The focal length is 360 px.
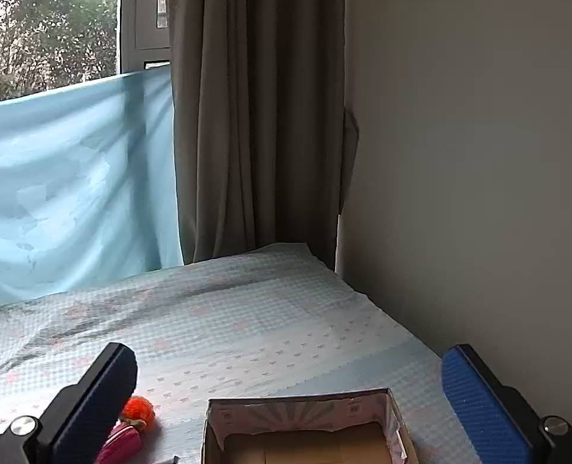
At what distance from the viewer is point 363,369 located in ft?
2.35

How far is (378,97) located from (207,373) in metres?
0.85

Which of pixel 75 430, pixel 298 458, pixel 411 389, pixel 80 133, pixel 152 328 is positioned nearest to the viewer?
pixel 75 430

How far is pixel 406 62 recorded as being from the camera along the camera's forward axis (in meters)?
0.84

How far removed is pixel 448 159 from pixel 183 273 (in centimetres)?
74.9

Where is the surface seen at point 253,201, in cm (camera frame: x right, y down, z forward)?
(-10.4, -9.8, 116.9)

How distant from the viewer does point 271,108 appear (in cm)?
107.1

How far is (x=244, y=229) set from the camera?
1.16m

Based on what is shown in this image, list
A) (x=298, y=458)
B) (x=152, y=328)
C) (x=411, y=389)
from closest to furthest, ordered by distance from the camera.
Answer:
(x=298, y=458) → (x=411, y=389) → (x=152, y=328)

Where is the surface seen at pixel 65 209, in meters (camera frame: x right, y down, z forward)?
(-0.712, -0.077, 1.020)

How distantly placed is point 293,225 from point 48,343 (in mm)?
868

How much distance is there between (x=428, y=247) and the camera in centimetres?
89.4

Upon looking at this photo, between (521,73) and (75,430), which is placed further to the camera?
(521,73)

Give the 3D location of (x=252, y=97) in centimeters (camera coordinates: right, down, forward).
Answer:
(-10.0, -40.5, 104.3)

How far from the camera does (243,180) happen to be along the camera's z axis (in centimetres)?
109.4

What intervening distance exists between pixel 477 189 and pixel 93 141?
1.08 metres

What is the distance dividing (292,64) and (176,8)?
40.0cm

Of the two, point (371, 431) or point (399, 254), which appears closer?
point (371, 431)

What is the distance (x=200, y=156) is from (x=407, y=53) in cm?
63.0

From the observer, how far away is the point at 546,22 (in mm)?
470

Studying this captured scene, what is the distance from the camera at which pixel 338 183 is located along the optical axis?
118.8 centimetres

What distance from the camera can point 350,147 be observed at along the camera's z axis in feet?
3.73
